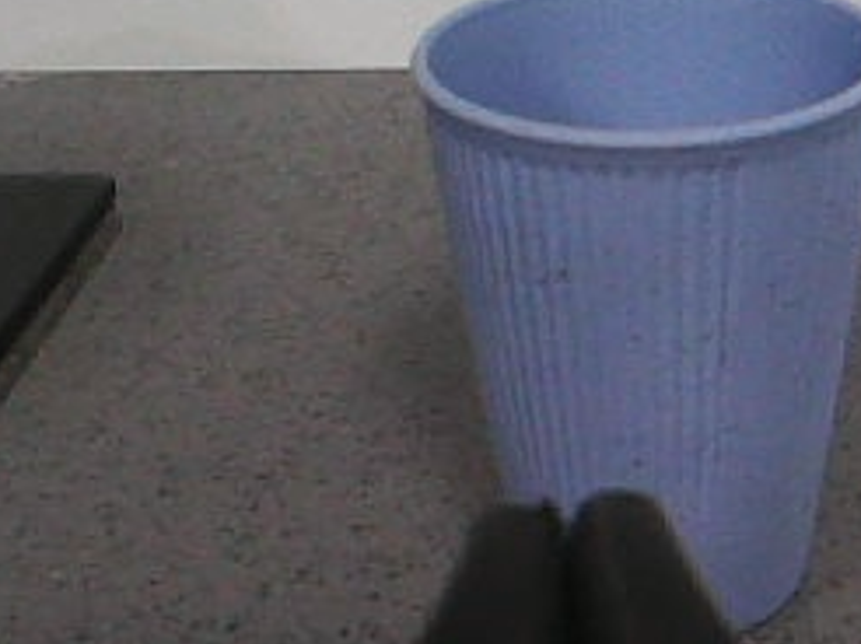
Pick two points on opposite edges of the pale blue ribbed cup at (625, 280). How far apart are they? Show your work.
Real size ≈ 6.9 cm
Opposite edges: (453, 252), (853, 318)
Size in the image = √((853 - 453)² + (318 - 252)²) = 405 px
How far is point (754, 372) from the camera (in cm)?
27.7
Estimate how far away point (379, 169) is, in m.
0.50
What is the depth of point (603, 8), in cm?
32.5
